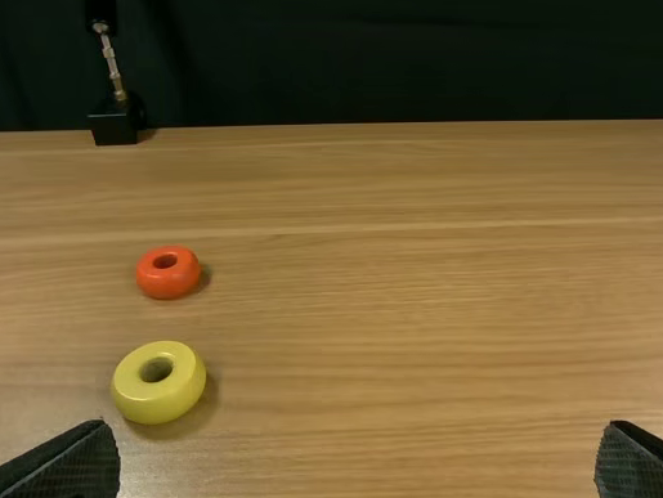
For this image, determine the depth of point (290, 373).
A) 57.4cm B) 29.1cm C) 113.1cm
B
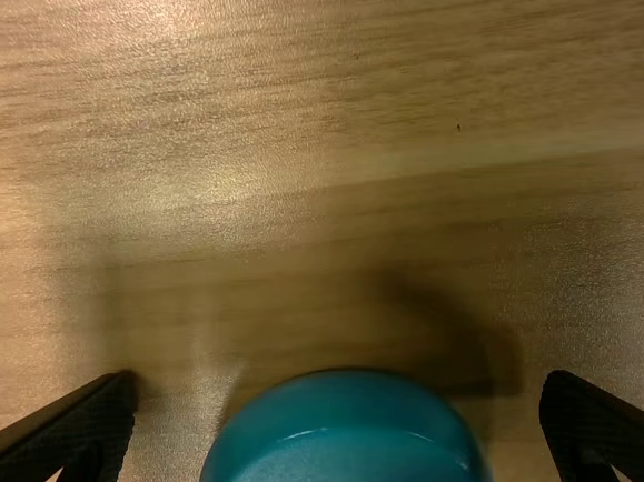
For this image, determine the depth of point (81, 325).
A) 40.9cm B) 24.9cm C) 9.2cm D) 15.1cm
C
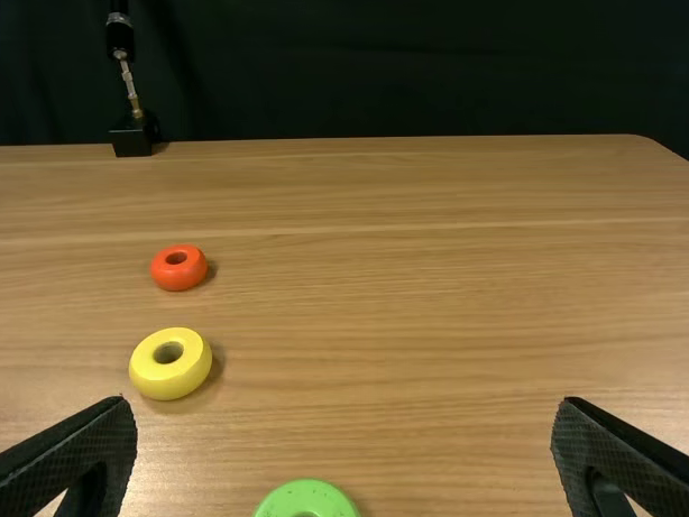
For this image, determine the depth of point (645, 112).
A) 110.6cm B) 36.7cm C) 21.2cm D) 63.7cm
D
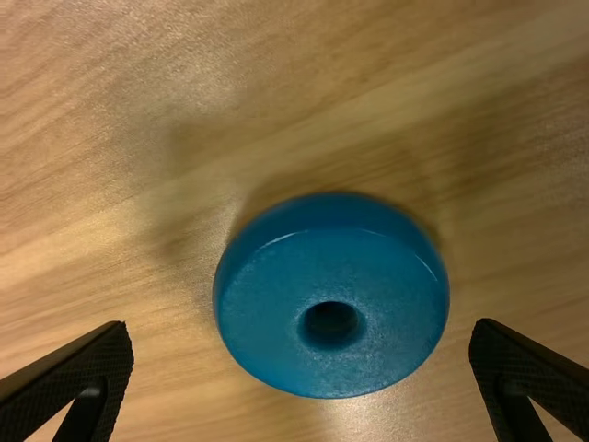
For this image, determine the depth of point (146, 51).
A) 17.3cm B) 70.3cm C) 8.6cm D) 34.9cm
C
